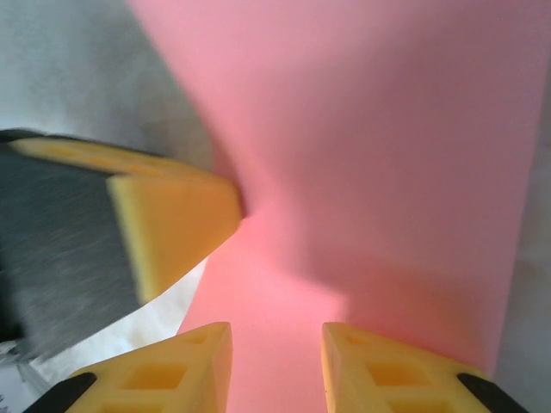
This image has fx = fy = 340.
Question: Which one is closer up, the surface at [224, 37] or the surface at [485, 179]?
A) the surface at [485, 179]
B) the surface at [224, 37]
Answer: A

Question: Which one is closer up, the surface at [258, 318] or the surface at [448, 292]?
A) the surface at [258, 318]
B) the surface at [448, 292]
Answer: B

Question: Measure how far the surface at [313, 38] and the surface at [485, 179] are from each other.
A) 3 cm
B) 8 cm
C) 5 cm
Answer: C

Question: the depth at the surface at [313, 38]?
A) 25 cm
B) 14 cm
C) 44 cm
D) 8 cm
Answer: D

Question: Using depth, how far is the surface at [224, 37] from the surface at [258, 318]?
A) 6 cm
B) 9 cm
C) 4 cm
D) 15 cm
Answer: B

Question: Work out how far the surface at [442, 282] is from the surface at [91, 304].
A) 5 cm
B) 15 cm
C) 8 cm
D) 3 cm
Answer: C

